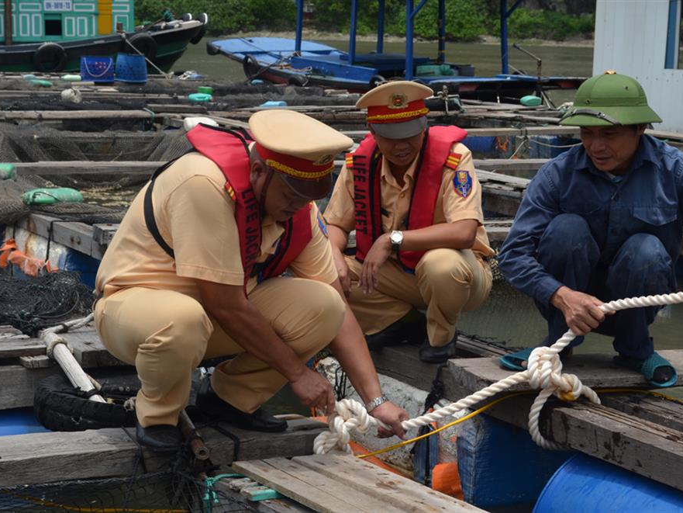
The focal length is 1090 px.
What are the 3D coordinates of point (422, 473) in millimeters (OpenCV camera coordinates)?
(307, 816, 4124)

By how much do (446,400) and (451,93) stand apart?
12.4 m

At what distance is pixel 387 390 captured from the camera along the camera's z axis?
4339mm

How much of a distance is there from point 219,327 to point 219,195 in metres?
0.48

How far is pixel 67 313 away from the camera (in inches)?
180

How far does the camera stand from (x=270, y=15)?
174 ft

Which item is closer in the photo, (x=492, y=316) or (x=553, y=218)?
(x=553, y=218)

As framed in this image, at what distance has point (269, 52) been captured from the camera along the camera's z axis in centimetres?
2040

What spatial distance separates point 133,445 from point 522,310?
4.50 meters

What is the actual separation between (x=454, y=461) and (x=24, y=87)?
12771 millimetres

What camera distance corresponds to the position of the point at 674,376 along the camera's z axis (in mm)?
3480

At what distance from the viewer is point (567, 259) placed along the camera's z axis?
3.36 m

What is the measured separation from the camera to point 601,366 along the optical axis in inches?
142

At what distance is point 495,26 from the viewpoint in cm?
4775

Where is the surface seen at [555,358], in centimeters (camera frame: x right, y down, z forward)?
(65, 31, 331)

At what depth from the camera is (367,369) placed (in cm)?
336

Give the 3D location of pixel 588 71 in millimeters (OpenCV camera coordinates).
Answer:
(7895, -5909, 34995)

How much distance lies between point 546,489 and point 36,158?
6511 millimetres

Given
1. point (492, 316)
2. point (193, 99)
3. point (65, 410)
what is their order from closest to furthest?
point (65, 410) < point (492, 316) < point (193, 99)

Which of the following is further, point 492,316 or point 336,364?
point 492,316

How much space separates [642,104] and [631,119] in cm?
11

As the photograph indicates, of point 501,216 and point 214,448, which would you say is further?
point 501,216

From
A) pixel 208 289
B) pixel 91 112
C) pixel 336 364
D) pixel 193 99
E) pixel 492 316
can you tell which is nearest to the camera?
pixel 208 289
